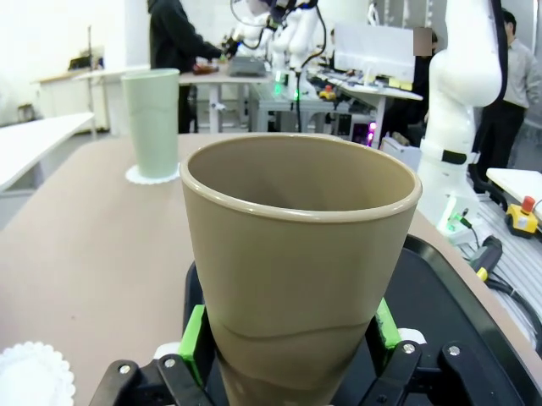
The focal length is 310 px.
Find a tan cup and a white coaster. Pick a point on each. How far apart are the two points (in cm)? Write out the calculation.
Tan cup: at (300, 219), depth ≈ 6.7 cm
White coaster: at (134, 177), depth ≈ 45.7 cm
Gap in the image plane ≈ 22.8 cm
Depth gap = 45.7 − 6.7 = 39.0 cm
Distance = √(gap in the image plane² + depth gap²) = √(22.8² + 39.0²) = 45.2 cm
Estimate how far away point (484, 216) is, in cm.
69.4
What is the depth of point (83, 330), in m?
0.211
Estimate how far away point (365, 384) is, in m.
0.188
